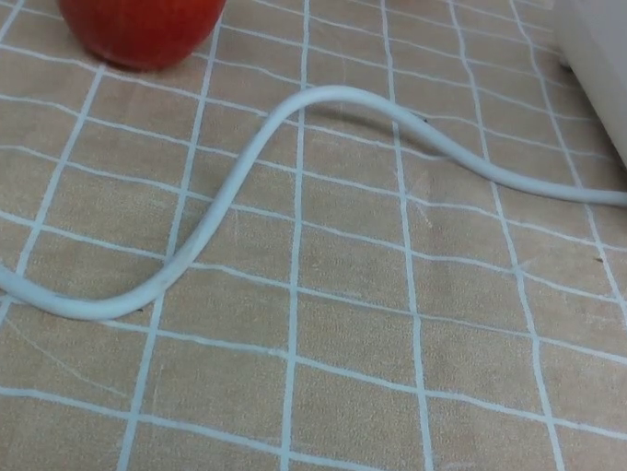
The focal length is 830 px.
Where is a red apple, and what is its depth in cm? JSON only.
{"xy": [141, 32], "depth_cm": 35.1}
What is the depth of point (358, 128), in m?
0.39
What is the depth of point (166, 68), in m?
0.38
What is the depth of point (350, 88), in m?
0.39
